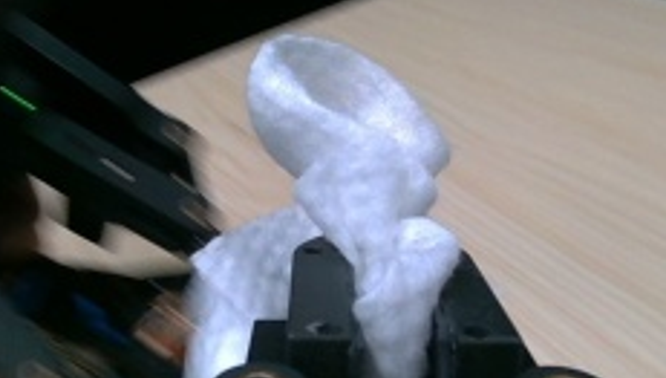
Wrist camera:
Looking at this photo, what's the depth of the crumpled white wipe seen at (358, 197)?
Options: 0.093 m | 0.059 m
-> 0.093 m
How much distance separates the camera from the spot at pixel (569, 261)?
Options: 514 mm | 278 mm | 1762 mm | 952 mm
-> 278 mm
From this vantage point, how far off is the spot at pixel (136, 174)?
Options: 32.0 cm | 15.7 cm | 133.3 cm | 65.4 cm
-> 15.7 cm
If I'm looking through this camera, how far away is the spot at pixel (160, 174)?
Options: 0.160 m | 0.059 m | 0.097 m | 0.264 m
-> 0.160 m
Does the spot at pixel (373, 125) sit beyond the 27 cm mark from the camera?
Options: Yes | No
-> No
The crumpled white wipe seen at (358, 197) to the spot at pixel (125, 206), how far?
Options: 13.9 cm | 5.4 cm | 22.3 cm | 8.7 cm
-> 8.7 cm
